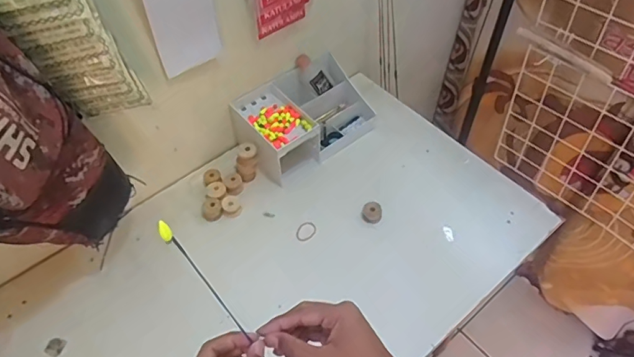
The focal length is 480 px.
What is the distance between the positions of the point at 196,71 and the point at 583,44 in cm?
67.2

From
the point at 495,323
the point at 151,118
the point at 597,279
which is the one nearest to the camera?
the point at 151,118

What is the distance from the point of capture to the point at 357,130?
0.90 meters

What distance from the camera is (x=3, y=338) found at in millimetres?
675

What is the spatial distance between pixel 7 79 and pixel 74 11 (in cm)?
9.6

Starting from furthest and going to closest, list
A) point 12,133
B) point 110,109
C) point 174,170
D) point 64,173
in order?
point 174,170 → point 110,109 → point 64,173 → point 12,133

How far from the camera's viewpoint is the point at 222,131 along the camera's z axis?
2.852 feet

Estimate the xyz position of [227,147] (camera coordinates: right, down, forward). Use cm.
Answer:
(-16.8, -5.8, 89.1)

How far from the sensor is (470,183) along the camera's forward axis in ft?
2.69

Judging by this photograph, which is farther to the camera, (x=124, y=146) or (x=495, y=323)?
(x=495, y=323)

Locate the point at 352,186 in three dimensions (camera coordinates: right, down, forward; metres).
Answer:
(0.062, 0.013, 0.820)

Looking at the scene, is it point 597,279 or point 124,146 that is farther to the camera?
point 597,279

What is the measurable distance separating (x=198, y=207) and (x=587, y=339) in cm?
116.7

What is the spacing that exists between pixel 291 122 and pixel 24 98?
41.6 centimetres

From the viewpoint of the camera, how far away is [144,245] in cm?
77.9

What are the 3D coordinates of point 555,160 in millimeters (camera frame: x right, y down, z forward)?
(521, -39, 1040)

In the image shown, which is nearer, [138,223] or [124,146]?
[124,146]

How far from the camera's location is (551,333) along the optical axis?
1345mm

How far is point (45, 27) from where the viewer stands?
0.50m

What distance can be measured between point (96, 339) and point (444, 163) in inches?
24.50

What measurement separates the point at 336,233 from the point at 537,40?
1.703ft

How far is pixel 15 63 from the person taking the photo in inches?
18.36

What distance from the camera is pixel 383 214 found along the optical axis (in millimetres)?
798
